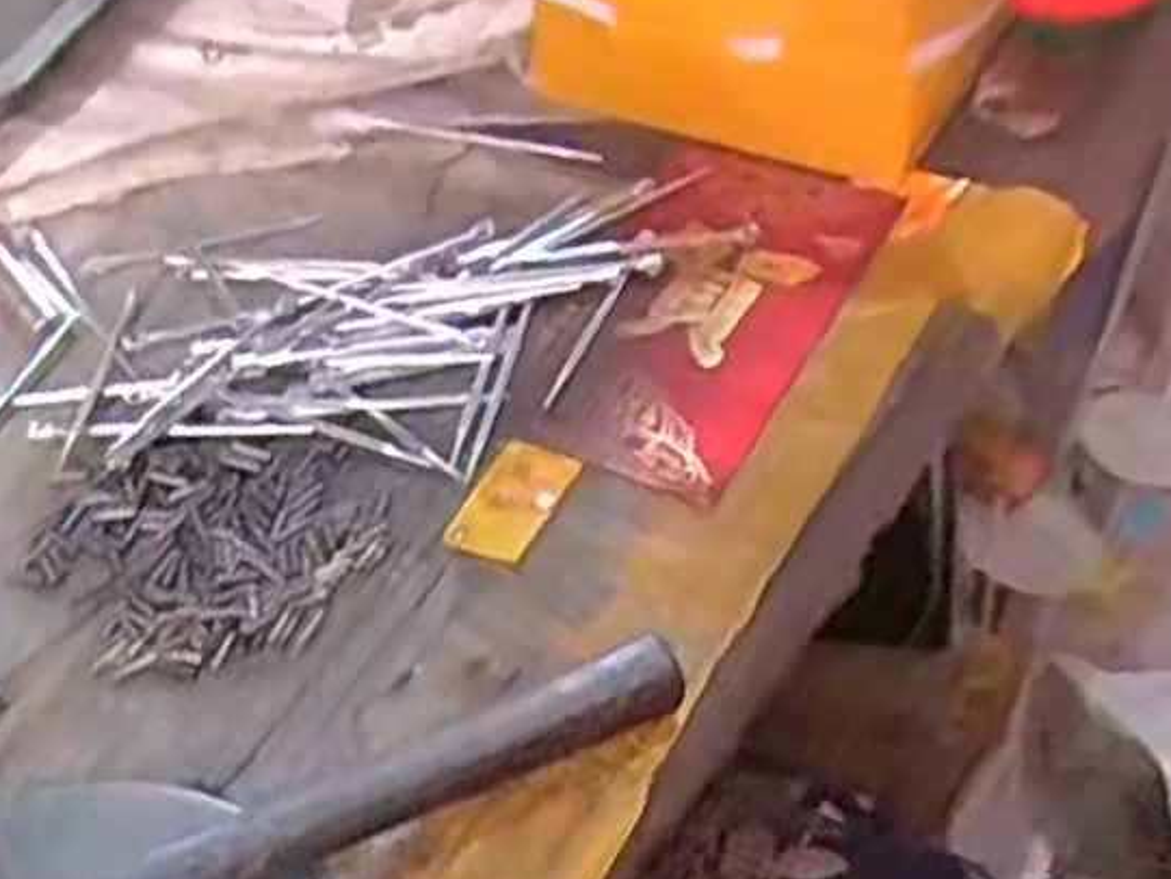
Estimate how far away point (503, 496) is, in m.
0.411
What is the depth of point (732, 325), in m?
0.466
